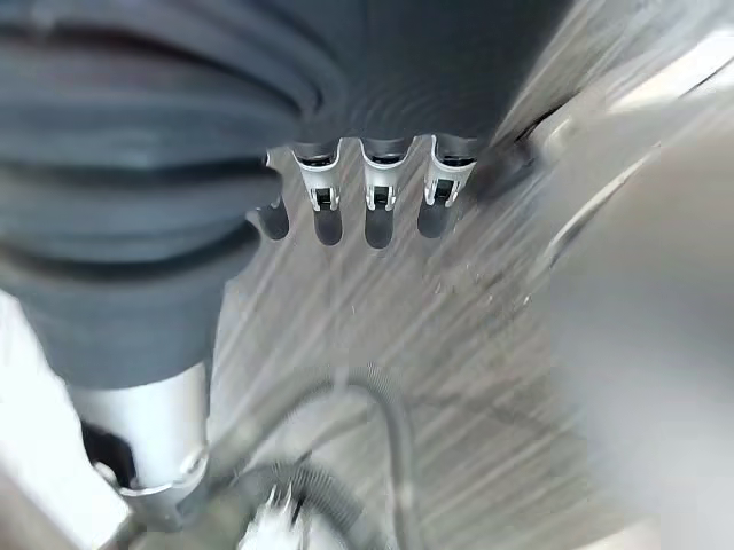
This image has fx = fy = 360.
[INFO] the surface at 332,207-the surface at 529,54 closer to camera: surface at 529,54
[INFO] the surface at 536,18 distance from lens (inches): 2.4
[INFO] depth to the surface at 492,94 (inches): 2.8
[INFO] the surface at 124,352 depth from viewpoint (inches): 2.0
